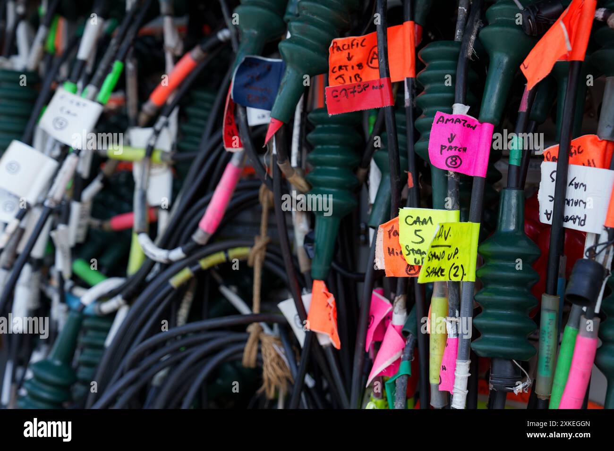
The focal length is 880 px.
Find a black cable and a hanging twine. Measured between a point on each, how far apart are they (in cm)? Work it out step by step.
Black cable: pixel (362, 332), depth ≈ 74.3 cm
Hanging twine: pixel (255, 330), depth ≈ 84.3 cm
Difference in the image plane ≈ 9.6 cm
Depth difference = 84.3 - 74.3 = 10.0 cm
Straight-line distance = √(difference in the image plane² + depth difference²) = √(9.6² + 10.0²) = 13.9 cm
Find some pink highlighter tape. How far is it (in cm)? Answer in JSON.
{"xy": [581, 366], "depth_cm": 62.7}
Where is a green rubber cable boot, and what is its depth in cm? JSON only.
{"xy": [332, 179], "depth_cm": 75.8}
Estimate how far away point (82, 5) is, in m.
1.031
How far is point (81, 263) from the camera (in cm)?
100.5
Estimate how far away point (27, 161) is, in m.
0.937
